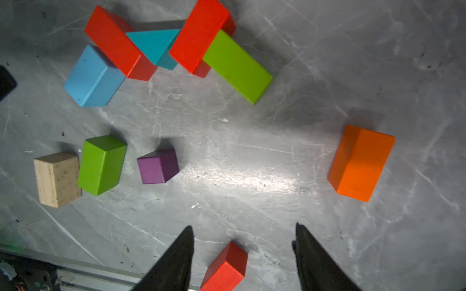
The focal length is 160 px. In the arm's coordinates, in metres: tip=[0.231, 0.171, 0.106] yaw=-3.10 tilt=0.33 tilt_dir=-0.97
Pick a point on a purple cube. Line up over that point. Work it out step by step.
Purple cube: pixel (157, 164)
Going straight down, the gripper lands at: (253, 172)
Gap right in the picture: about -0.104 m
Gap up in the picture: about 0.011 m
Picture right, in the arm's axes = (cos(yaw), sin(yaw)) = (cos(-3.10), sin(-3.10)) = (-0.999, -0.042)
Picture up, in the arm's axes = (-sin(yaw), cos(yaw)) = (0.042, -0.999)
Move = gap right * picture right + gap up * picture up = -0.104 * (-0.999, -0.042) + 0.011 * (0.042, -0.999) = (0.104, -0.007) m
Goal = tip + move = (0.231, 0.171) + (0.104, -0.007) = (0.335, 0.164) m
Distance to move = sqrt(0.104^2 + (-0.007)^2) = 0.104 m
Already lined up (within 0.02 m)? 0.104 >= 0.02, so no
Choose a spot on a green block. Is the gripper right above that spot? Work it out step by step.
Green block: pixel (104, 150)
Going straight down, the gripper lands at: (253, 172)
Gap right in the picture: about -0.169 m
Gap up in the picture: about 0.023 m
Picture right, in the arm's axes = (cos(yaw), sin(yaw)) = (cos(-3.10), sin(-3.10)) = (-0.999, -0.042)
Picture up, in the arm's axes = (-sin(yaw), cos(yaw)) = (0.042, -0.999)
Move = gap right * picture right + gap up * picture up = -0.169 * (-0.999, -0.042) + 0.023 * (0.042, -0.999) = (0.170, -0.016) m
Goal = tip + move = (0.231, 0.171) + (0.170, -0.016) = (0.401, 0.155) m
Distance to move = sqrt(0.170^2 + (-0.016)^2) = 0.171 m
Lined up (within 0.02 m)? 0.171 >= 0.02, so no
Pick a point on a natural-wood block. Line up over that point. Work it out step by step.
Natural-wood block: pixel (57, 167)
Going straight down, the gripper lands at: (253, 172)
Gap right in the picture: about -0.251 m
Gap up in the picture: about -0.003 m
Picture right, in the arm's axes = (cos(yaw), sin(yaw)) = (cos(-3.10), sin(-3.10)) = (-0.999, -0.042)
Picture up, in the arm's axes = (-sin(yaw), cos(yaw)) = (0.042, -0.999)
Move = gap right * picture right + gap up * picture up = -0.251 * (-0.999, -0.042) + (-0.003) * (0.042, -0.999) = (0.251, 0.014) m
Goal = tip + move = (0.231, 0.171) + (0.251, 0.014) = (0.482, 0.185) m
Distance to move = sqrt(0.251^2 + 0.014^2) = 0.251 m
Already lined up (within 0.02 m)? 0.251 >= 0.02, so no
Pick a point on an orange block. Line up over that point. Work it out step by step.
Orange block: pixel (364, 148)
Going straight down, the gripper lands at: (253, 172)
Gap right in the picture: about 0.098 m
Gap up in the picture: about 0.038 m
Picture right, in the arm's axes = (cos(yaw), sin(yaw)) = (cos(-3.10), sin(-3.10)) = (-0.999, -0.042)
Picture up, in the arm's axes = (-sin(yaw), cos(yaw)) = (0.042, -0.999)
Move = gap right * picture right + gap up * picture up = 0.098 * (-0.999, -0.042) + 0.038 * (0.042, -0.999) = (-0.096, -0.042) m
Goal = tip + move = (0.231, 0.171) + (-0.096, -0.042) = (0.135, 0.129) m
Distance to move = sqrt((-0.096)^2 + (-0.042)^2) = 0.105 m
Already lined up (within 0.02 m)? 0.105 >= 0.02, so no
